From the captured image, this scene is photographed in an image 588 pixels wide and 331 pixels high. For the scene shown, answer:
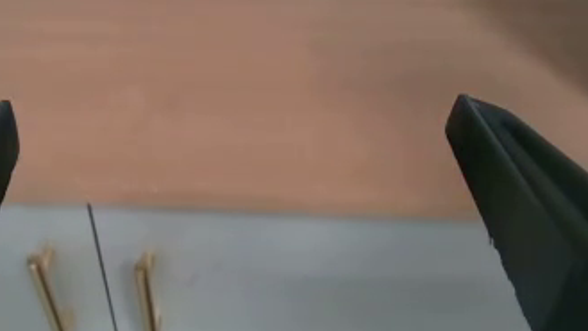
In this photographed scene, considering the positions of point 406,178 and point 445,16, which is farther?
point 445,16

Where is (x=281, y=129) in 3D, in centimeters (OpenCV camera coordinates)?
(-1.0, -2.7, 42.4)

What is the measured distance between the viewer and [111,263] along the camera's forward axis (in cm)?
41.9

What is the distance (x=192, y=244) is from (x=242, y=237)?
37 millimetres

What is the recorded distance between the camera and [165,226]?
1.260ft

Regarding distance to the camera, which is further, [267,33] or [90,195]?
[267,33]

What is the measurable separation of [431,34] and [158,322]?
347 millimetres

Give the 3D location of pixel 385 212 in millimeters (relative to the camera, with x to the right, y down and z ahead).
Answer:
(56, 29, 383)

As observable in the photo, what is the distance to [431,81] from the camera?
0.484 metres

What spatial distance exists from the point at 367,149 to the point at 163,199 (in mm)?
148

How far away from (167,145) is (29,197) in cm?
10.0

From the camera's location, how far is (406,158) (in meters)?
0.417

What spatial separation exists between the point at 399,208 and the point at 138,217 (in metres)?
0.168

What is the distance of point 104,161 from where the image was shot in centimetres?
38.1

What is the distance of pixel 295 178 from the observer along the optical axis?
393mm

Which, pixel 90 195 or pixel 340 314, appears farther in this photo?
pixel 340 314

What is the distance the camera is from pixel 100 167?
0.378 metres

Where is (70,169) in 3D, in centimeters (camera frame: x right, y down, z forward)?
(-15.0, 0.2, 37.3)

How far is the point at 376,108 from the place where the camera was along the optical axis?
453mm

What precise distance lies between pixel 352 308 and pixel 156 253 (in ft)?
0.590

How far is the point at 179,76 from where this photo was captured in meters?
0.454
